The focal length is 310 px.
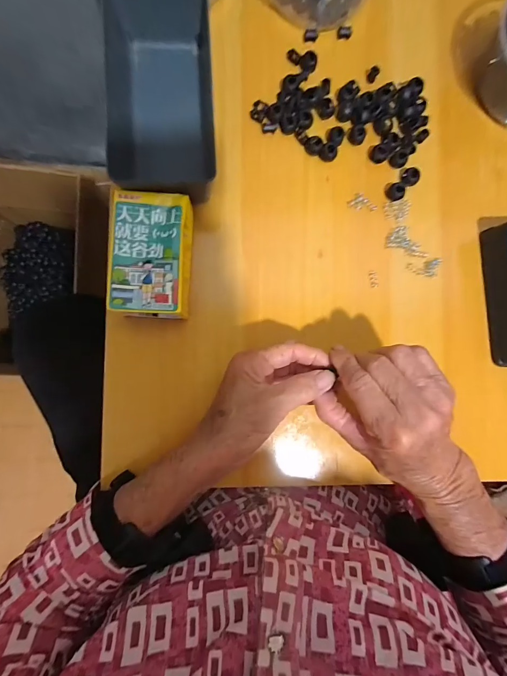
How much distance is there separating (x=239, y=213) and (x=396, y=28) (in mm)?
272

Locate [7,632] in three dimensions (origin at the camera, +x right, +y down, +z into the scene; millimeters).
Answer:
(-171, 205, 210)

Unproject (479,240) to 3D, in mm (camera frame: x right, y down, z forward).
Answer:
(244, -105, 333)

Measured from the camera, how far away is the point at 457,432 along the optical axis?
325 mm

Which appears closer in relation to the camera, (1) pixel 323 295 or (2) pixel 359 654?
(2) pixel 359 654

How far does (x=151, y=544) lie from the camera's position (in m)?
0.25

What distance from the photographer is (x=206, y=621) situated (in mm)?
197

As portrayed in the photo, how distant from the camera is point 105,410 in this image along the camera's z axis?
290 mm

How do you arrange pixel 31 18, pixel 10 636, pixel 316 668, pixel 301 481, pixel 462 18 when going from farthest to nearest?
pixel 31 18 > pixel 462 18 > pixel 301 481 > pixel 10 636 > pixel 316 668

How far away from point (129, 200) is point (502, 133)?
0.41 m

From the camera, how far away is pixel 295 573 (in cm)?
20.7

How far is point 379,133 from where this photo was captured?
0.33 metres

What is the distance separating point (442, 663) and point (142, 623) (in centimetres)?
18.7

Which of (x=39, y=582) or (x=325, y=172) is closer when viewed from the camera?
(x=39, y=582)

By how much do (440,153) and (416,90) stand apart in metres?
0.07

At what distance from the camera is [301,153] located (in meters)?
0.32

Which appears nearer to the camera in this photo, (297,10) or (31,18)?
(297,10)

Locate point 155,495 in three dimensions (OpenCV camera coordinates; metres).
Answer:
(-0.074, 0.118, 0.229)

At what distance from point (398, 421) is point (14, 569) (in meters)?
0.30

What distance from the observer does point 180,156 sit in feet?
1.08

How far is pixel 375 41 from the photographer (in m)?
0.34

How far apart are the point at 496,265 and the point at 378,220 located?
12.7cm

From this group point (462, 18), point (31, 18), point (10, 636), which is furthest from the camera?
point (31, 18)
